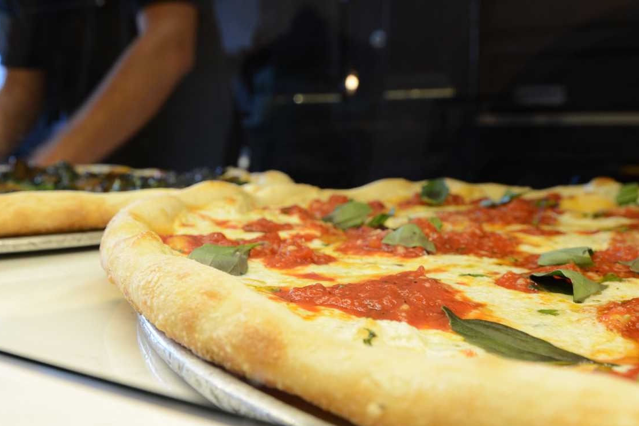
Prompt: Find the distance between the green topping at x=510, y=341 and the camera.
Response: 15.0 inches

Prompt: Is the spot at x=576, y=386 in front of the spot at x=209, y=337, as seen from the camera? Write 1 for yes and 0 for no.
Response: 1

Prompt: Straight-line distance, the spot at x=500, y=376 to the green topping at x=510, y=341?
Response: 2.6 inches

